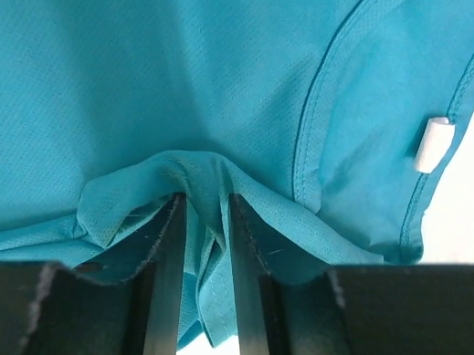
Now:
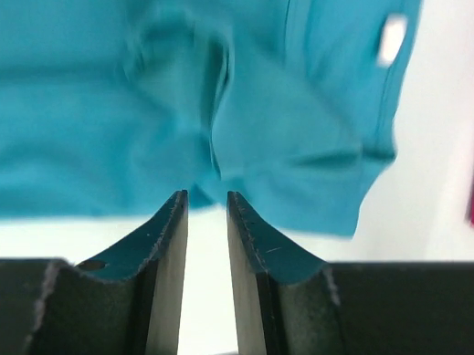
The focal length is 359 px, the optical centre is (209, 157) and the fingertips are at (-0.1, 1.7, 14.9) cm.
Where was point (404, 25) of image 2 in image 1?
[457, 123]
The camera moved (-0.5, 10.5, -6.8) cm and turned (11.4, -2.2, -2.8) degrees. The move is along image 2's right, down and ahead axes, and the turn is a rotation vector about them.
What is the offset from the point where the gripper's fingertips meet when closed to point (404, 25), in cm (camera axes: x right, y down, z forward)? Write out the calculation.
Match in image 1: (457, 123)
Lens distortion: small
Without the rotation = (457, 123) rotated by (-11.4, 2.2, 2.8) degrees = (479, 208)
Parallax in y = 208 - 25 = 183 px
Pixels from centre = 208 - 157 = 51 px
Depth = (focal length * move down - pixels from centre * move ahead) / parallax = (359 * 10.5 - 51 * (-6.8)) / 183 = (3769.5 - (-346.8)) / 183 = 4116.3 / 183 = 22.5 cm
Right of the camera ≈ 12.4 cm
Down from the camera ≈ -8.5 cm
From the fingertips = (right, down, depth) - fingertips = (12.4, -8.5, 22.5) - (-0.1, 1.7, 14.9) = (12.5, -10.2, 7.6) cm
Is that point where the fingertips would close? no
